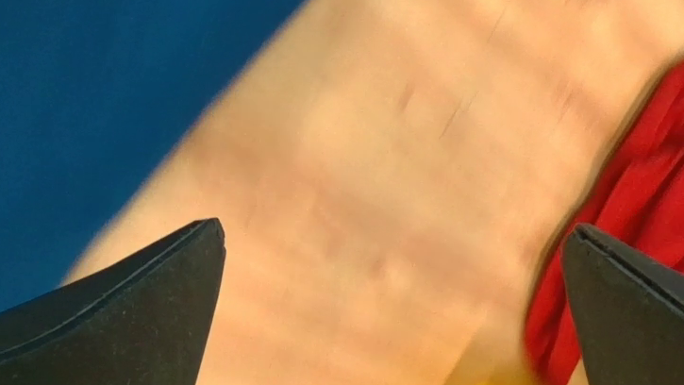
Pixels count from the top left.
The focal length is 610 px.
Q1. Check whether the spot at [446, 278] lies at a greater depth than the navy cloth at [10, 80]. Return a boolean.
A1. True

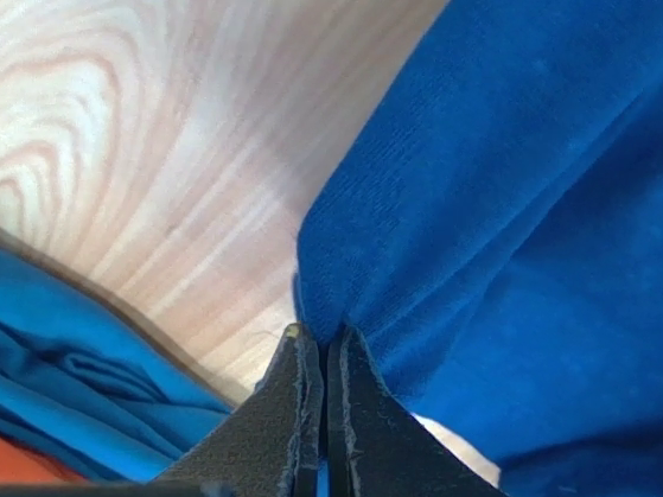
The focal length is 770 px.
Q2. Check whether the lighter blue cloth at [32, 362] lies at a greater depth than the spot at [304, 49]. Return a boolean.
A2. True

